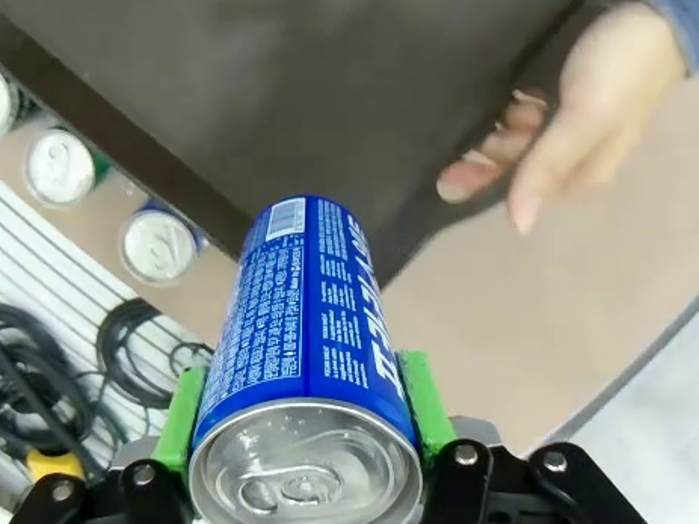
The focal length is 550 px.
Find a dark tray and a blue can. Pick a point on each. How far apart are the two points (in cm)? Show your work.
Dark tray: pixel (257, 32), depth ≈ 29.1 cm
Blue can: pixel (305, 462), depth ≈ 10.4 cm
Difference in the image plane ≈ 16.8 cm
Depth difference = 29.1 − 10.4 = 18.7 cm
Total distance = √(difference in the image plane² + depth difference²) = √(16.8² + 18.7²) = 25.1 cm
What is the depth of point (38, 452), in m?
0.697
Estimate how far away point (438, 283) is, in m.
0.528
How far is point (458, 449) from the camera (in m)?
0.101
